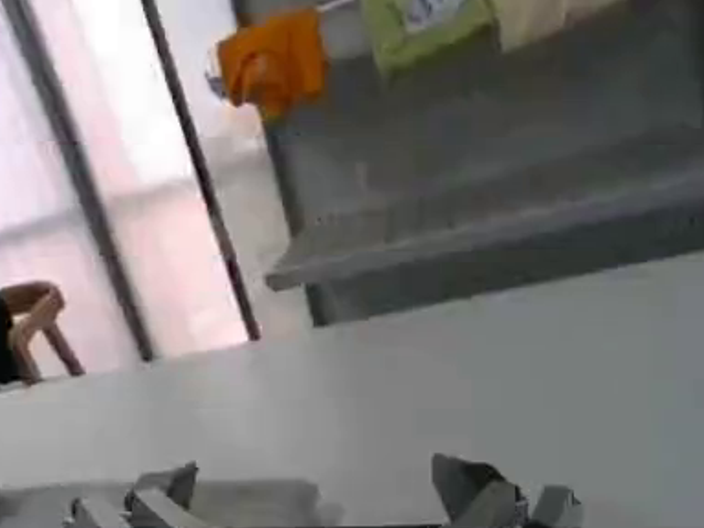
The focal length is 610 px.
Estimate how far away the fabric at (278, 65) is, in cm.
104.6
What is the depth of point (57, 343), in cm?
168.6
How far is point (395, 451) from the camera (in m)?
0.368
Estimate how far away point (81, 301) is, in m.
2.055
